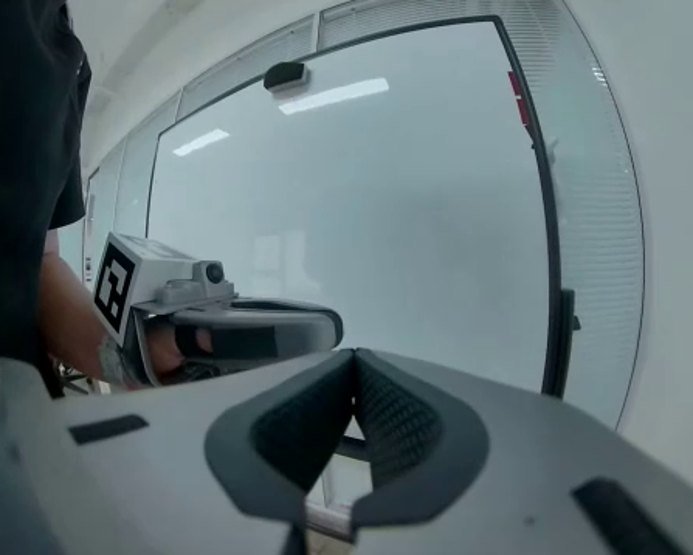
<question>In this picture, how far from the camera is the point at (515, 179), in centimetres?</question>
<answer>32 centimetres.</answer>
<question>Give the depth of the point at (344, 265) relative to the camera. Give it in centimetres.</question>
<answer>45 centimetres.</answer>
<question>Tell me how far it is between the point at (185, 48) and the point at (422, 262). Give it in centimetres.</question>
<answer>224 centimetres.</answer>
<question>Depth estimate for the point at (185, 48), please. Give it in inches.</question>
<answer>41 inches.</answer>
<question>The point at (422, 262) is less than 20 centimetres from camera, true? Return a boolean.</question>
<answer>False</answer>
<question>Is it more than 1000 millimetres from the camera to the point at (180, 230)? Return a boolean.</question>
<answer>False</answer>
